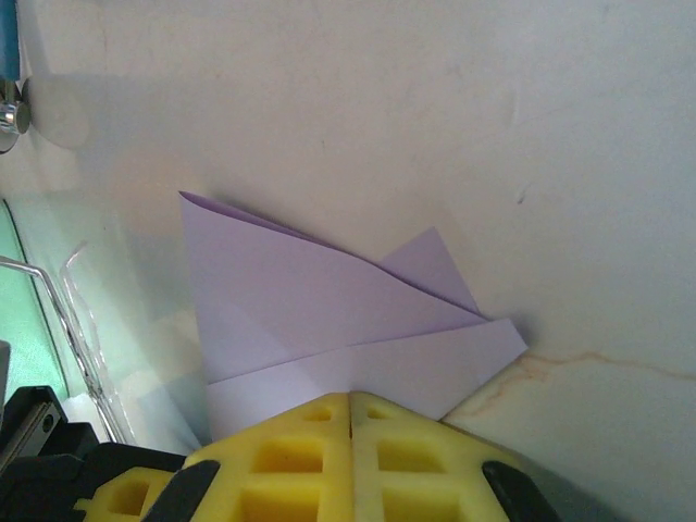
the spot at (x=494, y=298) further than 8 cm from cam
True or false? False
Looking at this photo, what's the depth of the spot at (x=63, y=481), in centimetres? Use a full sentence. In camera coordinates, the spot at (x=63, y=481) has a depth of 12.6 cm.
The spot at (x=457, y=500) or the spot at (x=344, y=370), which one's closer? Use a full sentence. Depth-wise, of the spot at (x=344, y=370) and the spot at (x=457, y=500), the nearer is the spot at (x=457, y=500).
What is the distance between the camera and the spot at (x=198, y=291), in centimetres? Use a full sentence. Measured from the camera, the spot at (x=198, y=291) is 11.9 cm away.
